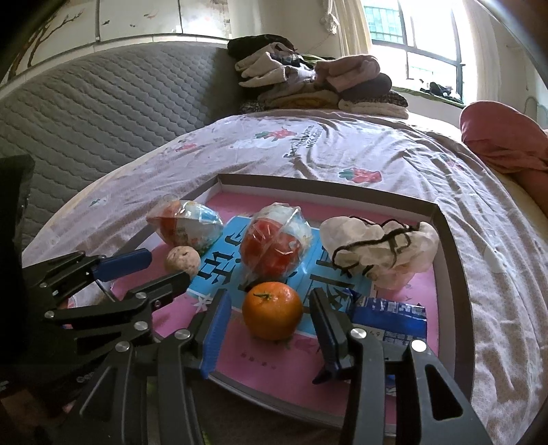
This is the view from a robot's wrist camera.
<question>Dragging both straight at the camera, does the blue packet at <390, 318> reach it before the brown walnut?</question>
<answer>yes</answer>
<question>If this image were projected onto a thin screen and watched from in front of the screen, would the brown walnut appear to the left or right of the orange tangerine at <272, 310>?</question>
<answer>left</answer>
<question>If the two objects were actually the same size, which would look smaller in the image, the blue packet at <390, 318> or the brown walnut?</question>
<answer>the brown walnut</answer>
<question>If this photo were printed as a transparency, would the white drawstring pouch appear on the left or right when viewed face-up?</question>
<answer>right</answer>
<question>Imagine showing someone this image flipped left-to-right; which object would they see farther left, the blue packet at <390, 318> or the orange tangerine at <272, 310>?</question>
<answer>the blue packet</answer>
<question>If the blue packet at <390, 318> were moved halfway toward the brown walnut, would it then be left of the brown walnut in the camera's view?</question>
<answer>no</answer>
